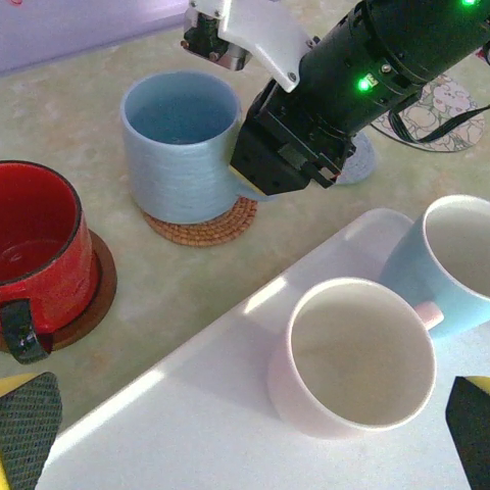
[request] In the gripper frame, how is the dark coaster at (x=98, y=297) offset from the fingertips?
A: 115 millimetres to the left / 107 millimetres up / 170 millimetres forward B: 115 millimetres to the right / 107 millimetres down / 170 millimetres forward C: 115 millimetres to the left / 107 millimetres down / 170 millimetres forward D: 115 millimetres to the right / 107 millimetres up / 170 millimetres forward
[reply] C
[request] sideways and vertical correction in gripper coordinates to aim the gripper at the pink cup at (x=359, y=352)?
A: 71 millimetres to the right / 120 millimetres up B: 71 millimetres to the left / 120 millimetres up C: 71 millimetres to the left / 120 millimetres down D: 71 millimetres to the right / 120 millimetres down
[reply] D
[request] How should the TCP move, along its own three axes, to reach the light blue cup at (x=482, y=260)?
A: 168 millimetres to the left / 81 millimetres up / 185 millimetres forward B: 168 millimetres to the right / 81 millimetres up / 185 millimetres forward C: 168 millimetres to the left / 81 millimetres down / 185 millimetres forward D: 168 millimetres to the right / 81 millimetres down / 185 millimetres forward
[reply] D
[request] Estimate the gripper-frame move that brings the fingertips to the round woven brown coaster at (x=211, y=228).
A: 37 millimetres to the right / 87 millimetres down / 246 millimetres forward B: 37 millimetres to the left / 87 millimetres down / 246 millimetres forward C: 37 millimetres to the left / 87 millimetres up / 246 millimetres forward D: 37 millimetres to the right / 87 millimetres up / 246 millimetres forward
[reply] B
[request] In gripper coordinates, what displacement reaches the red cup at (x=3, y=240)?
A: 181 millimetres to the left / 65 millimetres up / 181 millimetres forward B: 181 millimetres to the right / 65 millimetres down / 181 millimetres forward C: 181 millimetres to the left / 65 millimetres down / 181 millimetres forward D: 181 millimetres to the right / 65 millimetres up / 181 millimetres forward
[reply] C
